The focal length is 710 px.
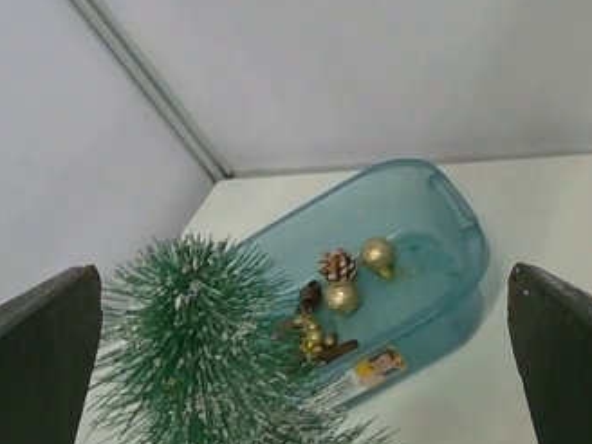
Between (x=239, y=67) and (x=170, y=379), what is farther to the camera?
(x=239, y=67)

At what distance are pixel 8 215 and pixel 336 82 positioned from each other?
0.464 metres

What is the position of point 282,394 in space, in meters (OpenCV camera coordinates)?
(-0.005, 0.063, 0.262)

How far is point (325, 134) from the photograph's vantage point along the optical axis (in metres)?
0.975

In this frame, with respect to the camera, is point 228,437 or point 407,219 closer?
point 228,437

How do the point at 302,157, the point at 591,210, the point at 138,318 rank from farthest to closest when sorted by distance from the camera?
1. the point at 302,157
2. the point at 591,210
3. the point at 138,318

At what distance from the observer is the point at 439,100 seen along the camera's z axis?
826 mm

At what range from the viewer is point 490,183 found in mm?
802

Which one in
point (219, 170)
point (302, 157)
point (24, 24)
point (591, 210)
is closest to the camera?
point (591, 210)

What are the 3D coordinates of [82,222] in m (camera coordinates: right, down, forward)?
(-0.304, 0.001, 1.010)

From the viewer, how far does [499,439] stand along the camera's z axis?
1.896 feet

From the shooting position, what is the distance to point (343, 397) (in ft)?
2.153

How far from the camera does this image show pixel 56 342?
12.5cm

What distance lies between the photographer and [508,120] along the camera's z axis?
798 millimetres

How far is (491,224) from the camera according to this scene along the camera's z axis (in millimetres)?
754

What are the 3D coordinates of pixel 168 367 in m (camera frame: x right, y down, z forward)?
(-0.042, 0.048, 0.234)

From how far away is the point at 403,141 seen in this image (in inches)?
35.88

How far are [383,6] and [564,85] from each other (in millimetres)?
210

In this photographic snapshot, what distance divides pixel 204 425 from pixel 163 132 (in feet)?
2.936

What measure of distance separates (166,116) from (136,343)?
0.900 metres

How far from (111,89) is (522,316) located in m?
0.977

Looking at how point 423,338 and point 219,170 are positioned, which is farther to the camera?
point 219,170

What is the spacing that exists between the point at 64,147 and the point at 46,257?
155 mm
